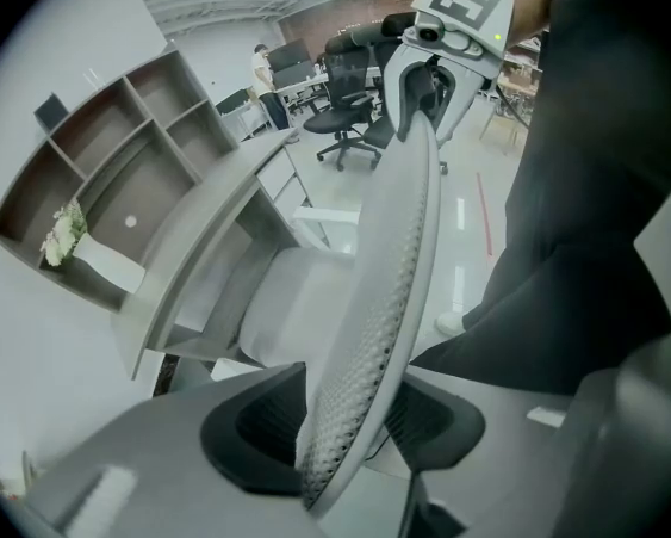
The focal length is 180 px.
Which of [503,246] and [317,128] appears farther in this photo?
[317,128]

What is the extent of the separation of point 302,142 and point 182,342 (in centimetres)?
278.6

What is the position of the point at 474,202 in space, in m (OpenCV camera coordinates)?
(1.038, -0.515, 1.103)

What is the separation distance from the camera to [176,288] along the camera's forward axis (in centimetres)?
40.1

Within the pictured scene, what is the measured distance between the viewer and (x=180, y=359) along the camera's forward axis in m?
0.731

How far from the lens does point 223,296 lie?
82.2 cm

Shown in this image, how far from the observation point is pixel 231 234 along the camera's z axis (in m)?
0.927

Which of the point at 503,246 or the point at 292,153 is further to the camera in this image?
the point at 292,153

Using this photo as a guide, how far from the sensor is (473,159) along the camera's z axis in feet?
4.412

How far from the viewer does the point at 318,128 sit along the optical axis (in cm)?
136.0

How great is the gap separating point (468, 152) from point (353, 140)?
47.53 inches

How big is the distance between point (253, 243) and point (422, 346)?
1.054 m

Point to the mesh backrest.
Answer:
(377, 296)

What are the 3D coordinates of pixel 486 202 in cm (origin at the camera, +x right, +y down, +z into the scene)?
(114.3, -52.5, 108.1)

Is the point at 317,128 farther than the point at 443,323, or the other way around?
the point at 317,128

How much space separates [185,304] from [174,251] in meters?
0.480

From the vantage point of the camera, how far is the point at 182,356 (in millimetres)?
421

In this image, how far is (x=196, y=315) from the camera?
0.779m
